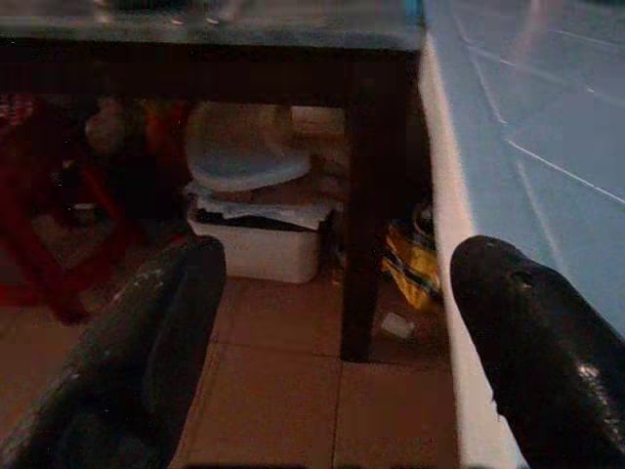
Query: In this picture, how far from the camera is the surface at 451,187?
Result: around 7.6 in
Query: How far is the surface at 263,153 from me, looking through this camera?
Result: around 35.2 in
Query: Camera distance of the surface at 391,365?
Result: around 32.4 in
Query: need distance the surface at 485,24 to the surface at 178,31
Result: around 11.7 in
Query: checking depth order, the surface at 485,24 or the surface at 205,320 nearer the camera?
Result: the surface at 205,320
Query: Tell me the distance from the camera to the surface at 292,76.
Result: around 16.0 in
Query: How much distance separates the camera from the surface at 178,31?
Result: around 15.0 in
